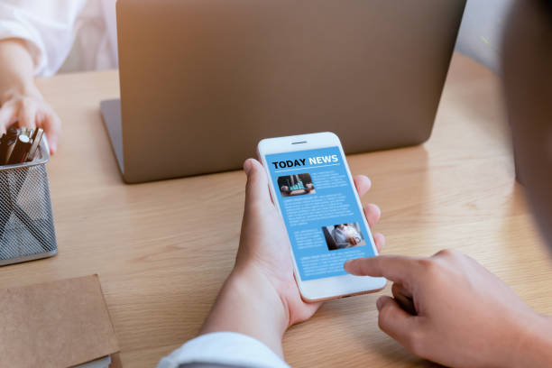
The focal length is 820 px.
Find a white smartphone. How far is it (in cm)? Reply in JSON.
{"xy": [319, 214], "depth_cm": 62.6}
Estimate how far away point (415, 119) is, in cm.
75.4
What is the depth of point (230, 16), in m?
0.626
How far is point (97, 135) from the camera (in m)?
0.769
